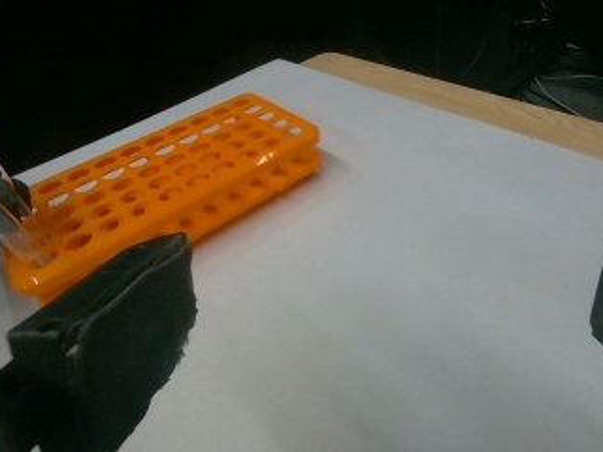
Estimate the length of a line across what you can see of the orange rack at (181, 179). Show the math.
Real span: about 23.9 cm
Edge pixels: (4, 260), (313, 126)
Apparent span = sqrt((313 - 4)^2 + (260 - 126)^2) = 337 px
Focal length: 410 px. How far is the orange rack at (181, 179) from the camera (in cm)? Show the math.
Distance from the camera = focal length * real span / apparent span = 410 * 23.9 / 337 = 29.1 cm
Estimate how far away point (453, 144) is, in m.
0.394
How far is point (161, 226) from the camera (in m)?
0.295
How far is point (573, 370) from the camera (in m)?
0.221
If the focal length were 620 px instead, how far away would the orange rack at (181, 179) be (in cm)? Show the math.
Distance from the camera = focal length * real span / apparent span = 620 * 23.9 / 337 = 44.0 cm
